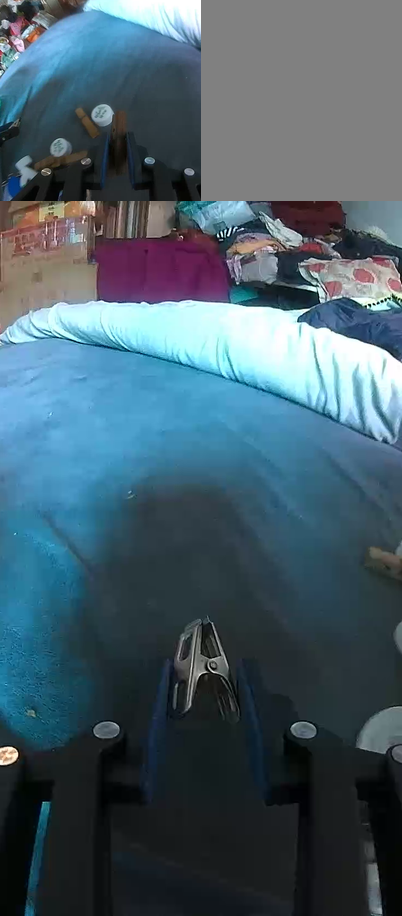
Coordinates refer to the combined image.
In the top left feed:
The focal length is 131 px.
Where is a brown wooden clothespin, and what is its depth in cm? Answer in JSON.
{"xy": [119, 141], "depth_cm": 11.2}
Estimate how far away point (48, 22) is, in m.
1.498
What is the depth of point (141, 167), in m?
0.072
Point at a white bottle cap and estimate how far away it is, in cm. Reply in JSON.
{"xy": [102, 114], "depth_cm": 17.9}
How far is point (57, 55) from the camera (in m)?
0.406
